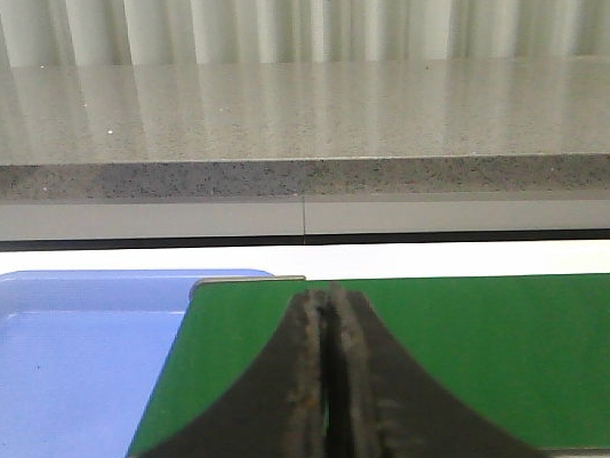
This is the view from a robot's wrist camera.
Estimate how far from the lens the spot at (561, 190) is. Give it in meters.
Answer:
around 0.541 m
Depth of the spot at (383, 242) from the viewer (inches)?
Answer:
around 23.2 in
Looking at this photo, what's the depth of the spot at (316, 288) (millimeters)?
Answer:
around 374 mm
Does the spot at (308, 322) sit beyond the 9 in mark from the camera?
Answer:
no
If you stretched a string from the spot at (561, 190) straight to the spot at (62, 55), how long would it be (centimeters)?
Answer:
around 91.2 cm
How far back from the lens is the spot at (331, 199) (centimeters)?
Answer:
around 56.2 cm
